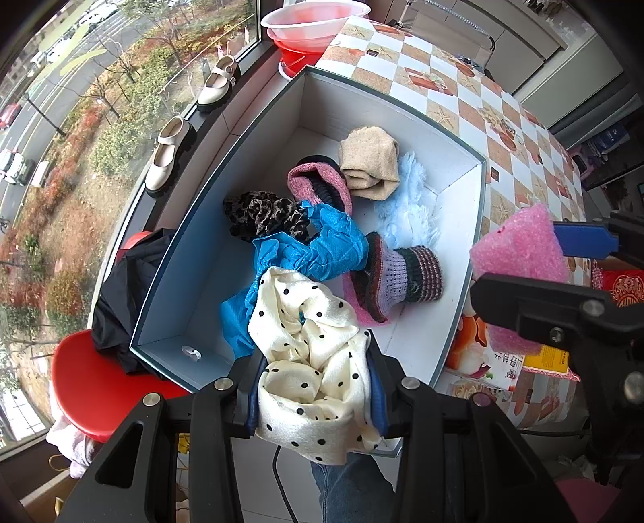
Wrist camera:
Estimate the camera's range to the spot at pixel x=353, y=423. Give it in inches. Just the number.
2.8
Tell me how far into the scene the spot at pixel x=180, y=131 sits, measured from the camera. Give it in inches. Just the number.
21.0
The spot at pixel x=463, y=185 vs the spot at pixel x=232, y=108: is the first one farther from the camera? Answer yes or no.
no
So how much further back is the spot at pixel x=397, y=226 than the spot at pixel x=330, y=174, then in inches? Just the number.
1.2
